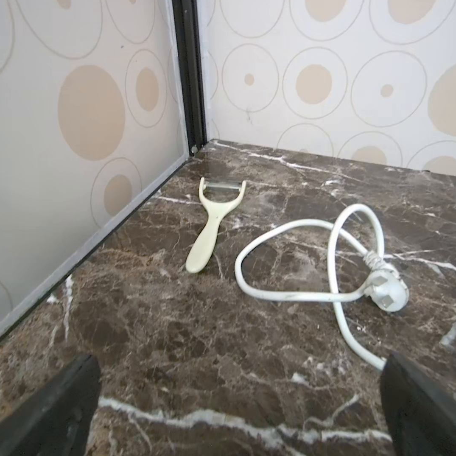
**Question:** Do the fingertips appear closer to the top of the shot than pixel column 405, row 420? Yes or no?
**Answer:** Yes.

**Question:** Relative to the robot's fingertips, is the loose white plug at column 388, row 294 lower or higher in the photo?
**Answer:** Higher.

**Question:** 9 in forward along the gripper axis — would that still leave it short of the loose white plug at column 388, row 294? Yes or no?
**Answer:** No.

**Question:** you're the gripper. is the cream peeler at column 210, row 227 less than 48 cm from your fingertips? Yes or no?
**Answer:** Yes.

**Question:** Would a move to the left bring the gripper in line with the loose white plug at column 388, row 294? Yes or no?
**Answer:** No.

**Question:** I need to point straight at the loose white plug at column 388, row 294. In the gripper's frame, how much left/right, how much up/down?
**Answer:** Right: 5.0 in and down: 3.0 in.

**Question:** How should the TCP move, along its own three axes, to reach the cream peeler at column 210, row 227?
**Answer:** Left: 1.1 in, down: 2.9 in and forward: 8.6 in.

